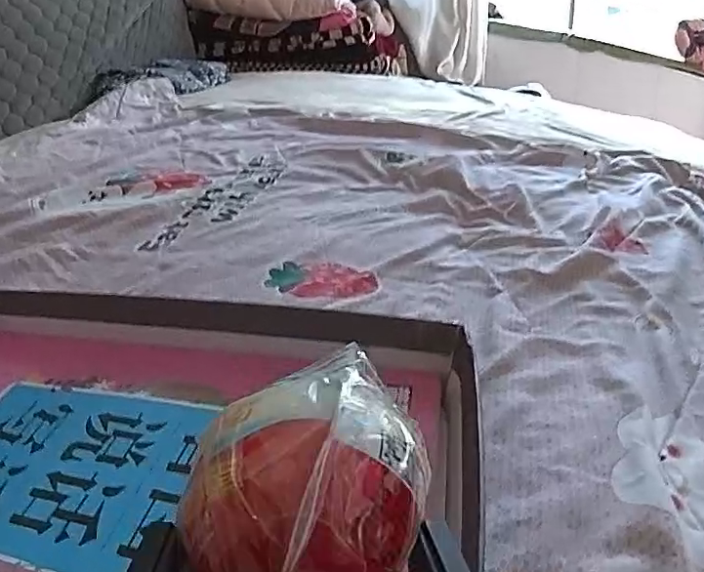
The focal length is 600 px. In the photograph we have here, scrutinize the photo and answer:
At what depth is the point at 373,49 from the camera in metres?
1.846

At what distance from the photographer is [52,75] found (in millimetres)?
1111

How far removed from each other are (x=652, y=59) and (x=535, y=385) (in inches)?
107.57

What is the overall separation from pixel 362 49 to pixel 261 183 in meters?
1.398

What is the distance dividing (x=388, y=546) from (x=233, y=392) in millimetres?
199

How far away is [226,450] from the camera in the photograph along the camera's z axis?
0.346ft

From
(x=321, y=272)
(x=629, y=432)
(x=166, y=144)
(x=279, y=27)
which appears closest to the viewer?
(x=629, y=432)

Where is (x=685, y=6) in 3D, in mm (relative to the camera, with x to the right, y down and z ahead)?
(1879, -1643, 2741)

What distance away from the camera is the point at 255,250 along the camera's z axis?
17.59 inches

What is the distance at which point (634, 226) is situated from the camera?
53.1 cm

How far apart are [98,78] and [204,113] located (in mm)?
549

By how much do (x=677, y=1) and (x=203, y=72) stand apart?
2.782m

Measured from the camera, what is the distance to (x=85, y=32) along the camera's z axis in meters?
1.215

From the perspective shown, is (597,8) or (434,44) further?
(597,8)

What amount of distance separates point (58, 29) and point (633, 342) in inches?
50.06

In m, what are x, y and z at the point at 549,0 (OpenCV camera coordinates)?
(1.100, -1.611, 2.941)

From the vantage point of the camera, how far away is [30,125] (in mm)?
1054

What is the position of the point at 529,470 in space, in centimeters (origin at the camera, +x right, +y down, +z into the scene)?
(7.8, 7.8, 24.3)

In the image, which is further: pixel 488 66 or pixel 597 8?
pixel 597 8

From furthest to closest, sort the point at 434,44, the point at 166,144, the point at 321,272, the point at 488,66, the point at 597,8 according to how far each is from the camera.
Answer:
the point at 597,8
the point at 488,66
the point at 434,44
the point at 166,144
the point at 321,272

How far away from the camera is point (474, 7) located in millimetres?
2338

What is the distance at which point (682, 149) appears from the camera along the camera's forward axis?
0.995 m

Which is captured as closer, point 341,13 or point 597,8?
point 341,13
